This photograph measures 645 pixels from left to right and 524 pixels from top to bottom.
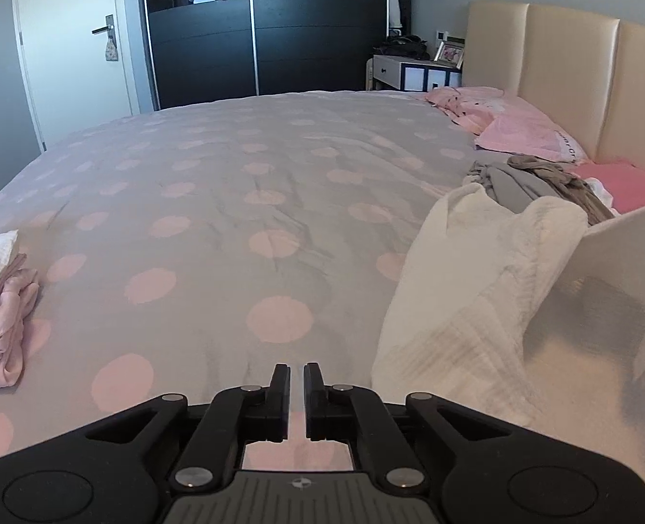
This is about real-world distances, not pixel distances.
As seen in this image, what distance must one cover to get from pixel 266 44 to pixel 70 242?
2073 mm

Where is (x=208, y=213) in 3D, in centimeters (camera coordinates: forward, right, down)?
(58.6, -19.1, -8.4)

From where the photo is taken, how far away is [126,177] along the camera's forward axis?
2.446 ft

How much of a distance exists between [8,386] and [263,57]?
235.7 centimetres

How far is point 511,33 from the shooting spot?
1.136m

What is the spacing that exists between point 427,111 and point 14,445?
1451 mm

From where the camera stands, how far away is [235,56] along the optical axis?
6.755 ft

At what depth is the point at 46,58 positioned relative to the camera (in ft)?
5.341

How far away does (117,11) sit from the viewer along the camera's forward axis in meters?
1.622

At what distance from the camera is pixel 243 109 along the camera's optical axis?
1.237 m

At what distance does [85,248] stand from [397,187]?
0.572m

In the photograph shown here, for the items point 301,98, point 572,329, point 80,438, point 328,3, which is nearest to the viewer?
point 80,438

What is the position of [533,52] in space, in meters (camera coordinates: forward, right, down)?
(1.061, 0.836, -0.835)

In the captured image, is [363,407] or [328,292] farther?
[328,292]

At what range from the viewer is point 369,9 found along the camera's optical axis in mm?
1988

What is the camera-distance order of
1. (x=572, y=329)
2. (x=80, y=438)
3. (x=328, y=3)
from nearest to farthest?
(x=80, y=438) → (x=572, y=329) → (x=328, y=3)

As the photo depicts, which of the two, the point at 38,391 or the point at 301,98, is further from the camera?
the point at 301,98

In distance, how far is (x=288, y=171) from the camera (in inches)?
28.75

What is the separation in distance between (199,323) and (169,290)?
0.254ft

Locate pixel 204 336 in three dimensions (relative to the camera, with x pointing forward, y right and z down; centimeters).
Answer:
(36.7, -12.6, 7.9)

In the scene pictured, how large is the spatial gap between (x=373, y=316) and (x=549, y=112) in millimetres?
1229

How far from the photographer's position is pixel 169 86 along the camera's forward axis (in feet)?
6.845

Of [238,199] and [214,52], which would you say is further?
[214,52]
